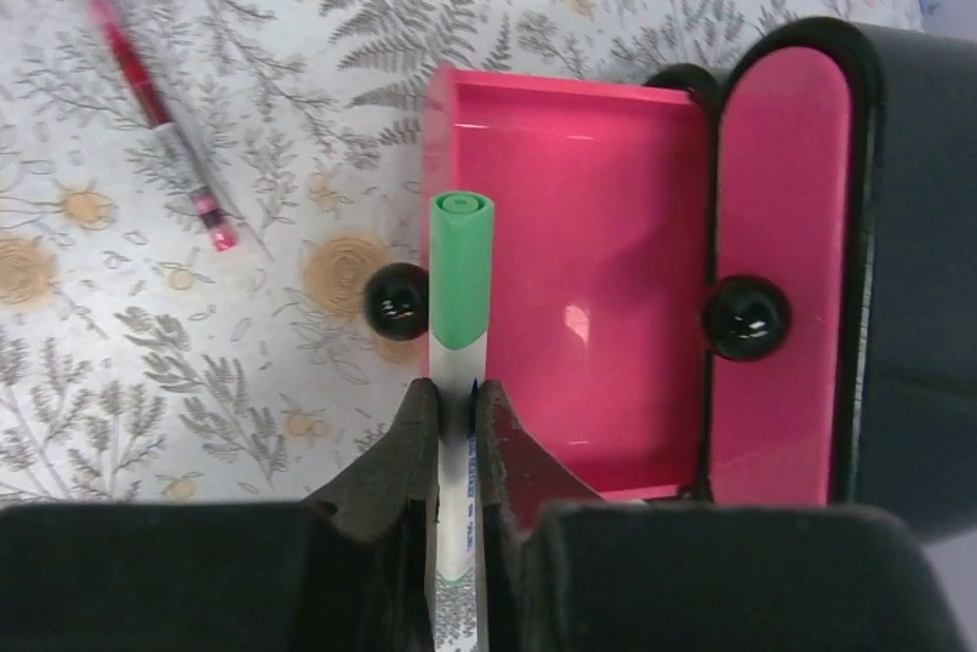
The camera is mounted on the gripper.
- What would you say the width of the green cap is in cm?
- 1.2 centimeters
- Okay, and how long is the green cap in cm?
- 3.2 centimeters
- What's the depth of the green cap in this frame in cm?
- 11.7 centimeters
